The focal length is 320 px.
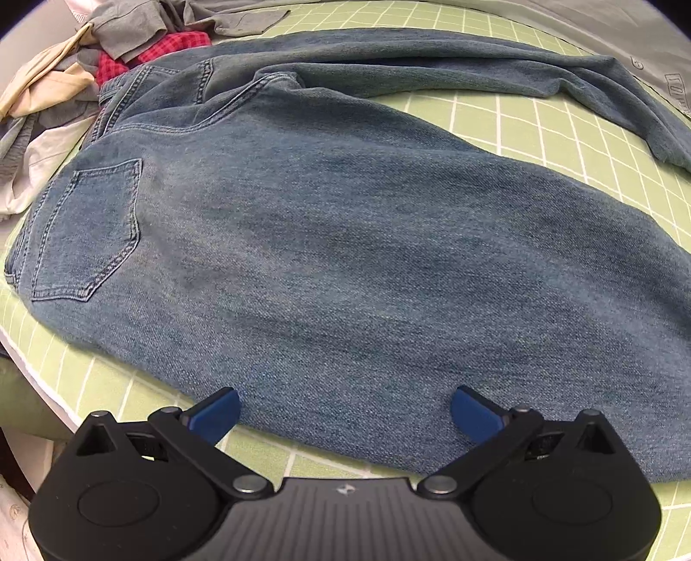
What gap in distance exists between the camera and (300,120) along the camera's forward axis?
0.192 metres

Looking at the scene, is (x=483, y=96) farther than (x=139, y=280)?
Yes

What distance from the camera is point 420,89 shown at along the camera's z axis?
0.705 feet

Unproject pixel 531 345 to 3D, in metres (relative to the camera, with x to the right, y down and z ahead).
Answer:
(0.086, 0.013, 0.131)

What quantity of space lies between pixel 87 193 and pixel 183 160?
123 millimetres

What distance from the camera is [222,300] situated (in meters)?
0.158

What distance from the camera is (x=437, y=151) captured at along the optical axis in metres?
0.169

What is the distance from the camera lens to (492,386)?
13.2cm

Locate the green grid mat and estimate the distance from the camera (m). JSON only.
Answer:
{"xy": [540, 125], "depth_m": 0.191}

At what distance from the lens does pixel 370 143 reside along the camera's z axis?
18.1 cm

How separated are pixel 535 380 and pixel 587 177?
0.166 meters

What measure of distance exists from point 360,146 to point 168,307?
148 millimetres

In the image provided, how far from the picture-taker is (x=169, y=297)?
0.542 feet

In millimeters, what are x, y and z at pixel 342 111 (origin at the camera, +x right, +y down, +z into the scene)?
(-1, -136, 183)

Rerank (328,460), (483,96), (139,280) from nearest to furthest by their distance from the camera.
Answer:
(328,460) < (139,280) < (483,96)

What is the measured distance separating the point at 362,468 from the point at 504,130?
0.241 meters

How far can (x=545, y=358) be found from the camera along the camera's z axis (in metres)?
0.129
